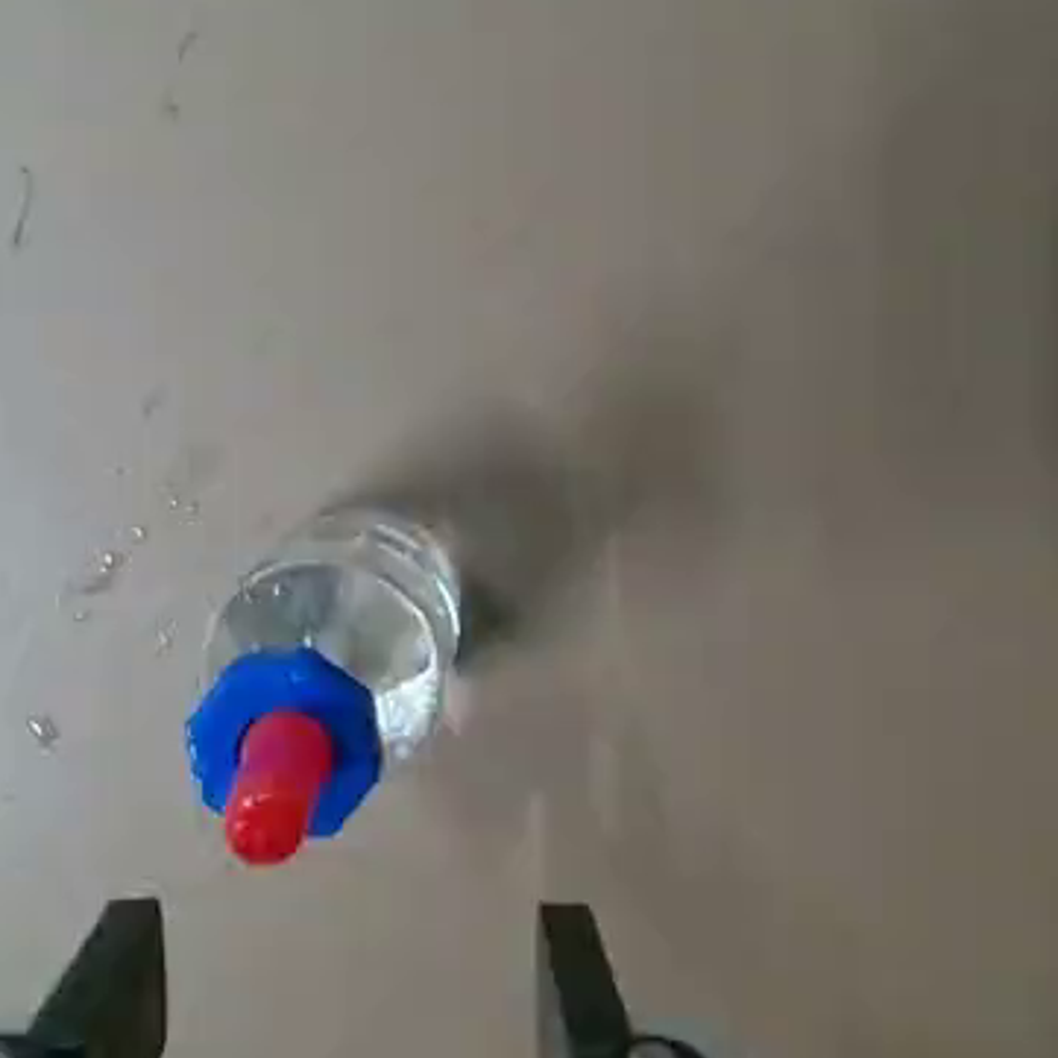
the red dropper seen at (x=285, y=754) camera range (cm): 19.1
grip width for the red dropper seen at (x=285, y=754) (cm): 1.4
